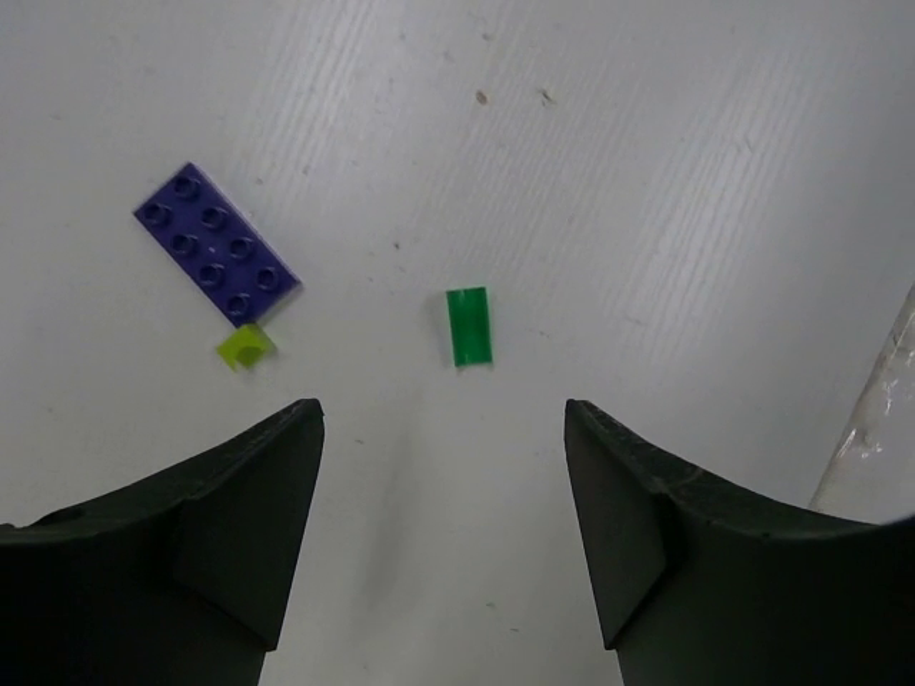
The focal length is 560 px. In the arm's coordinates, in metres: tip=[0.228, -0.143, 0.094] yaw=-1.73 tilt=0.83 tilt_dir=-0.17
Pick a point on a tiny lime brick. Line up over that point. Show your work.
Tiny lime brick: at (246, 346)
Spot straight below the gripper: (445, 376)
Offset right in the image ≈ -0.079 m
Offset up in the image ≈ 0.015 m
Image right, in the arm's axes = (cos(yaw), sin(yaw)) = (cos(-1.73), sin(-1.73)) = (-0.159, -0.987)
Image up, in the arm's axes = (-sin(yaw), cos(yaw)) = (0.987, -0.159)
Move = offset right · image right + offset up · image up = -0.079 · (-0.159, -0.987) + 0.015 · (0.987, -0.159) = (0.027, 0.076) m
Target = tip + move = (0.228, -0.143) + (0.027, 0.076) = (0.255, -0.067) m
Distance to move = √(0.027² + 0.076²) = 0.081 m
Already lined up (within 0.02 m)? 0.081 ≥ 0.02, so no
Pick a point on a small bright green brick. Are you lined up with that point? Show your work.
Small bright green brick: at (468, 326)
Spot straight below the gripper: (445, 376)
Offset right in the image ≈ 0.009 m
Offset up in the image ≈ 0.022 m
Image right, in the arm's axes = (cos(yaw), sin(yaw)) = (cos(-1.73), sin(-1.73)) = (-0.159, -0.987)
Image up, in the arm's axes = (-sin(yaw), cos(yaw)) = (0.987, -0.159)
Move = offset right · image right + offset up · image up = 0.009 · (-0.159, -0.987) + 0.022 · (0.987, -0.159) = (0.020, -0.012) m
Target = tip + move = (0.228, -0.143) + (0.020, -0.012) = (0.248, -0.155) m
Distance to move = √(0.020² + (-0.012)²) = 0.023 m
Lined up (within 0.02 m)? 0.023 ≥ 0.02, so no
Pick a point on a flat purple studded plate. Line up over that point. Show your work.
Flat purple studded plate: at (218, 245)
Spot straight below the gripper: (445, 376)
Offset right in the image ≈ -0.091 m
Offset up in the image ≈ 0.055 m
Image right, in the arm's axes = (cos(yaw), sin(yaw)) = (cos(-1.73), sin(-1.73)) = (-0.159, -0.987)
Image up, in the arm's axes = (-sin(yaw), cos(yaw)) = (0.987, -0.159)
Move = offset right · image right + offset up · image up = -0.091 · (-0.159, -0.987) + 0.055 · (0.987, -0.159) = (0.069, 0.081) m
Target = tip + move = (0.228, -0.143) + (0.069, 0.081) = (0.297, -0.062) m
Distance to move = √(0.069² + 0.081²) = 0.106 m
Already lined up (within 0.02 m)? 0.106 ≥ 0.02, so no
